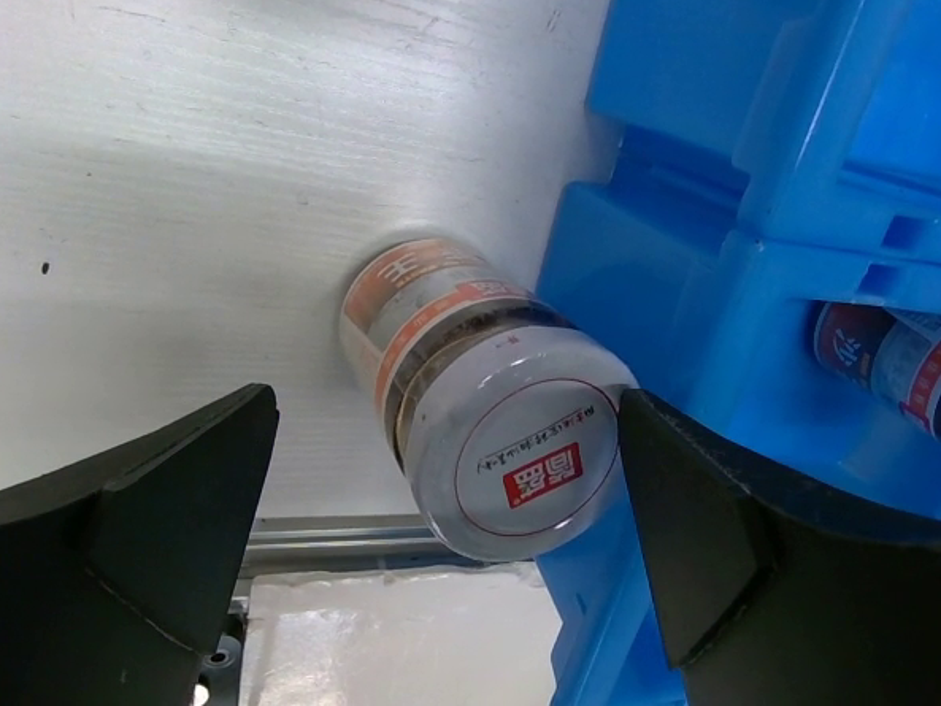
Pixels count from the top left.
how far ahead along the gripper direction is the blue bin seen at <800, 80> Something like 0.027 metres.
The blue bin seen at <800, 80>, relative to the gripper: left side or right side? Right, as far as I can tell.
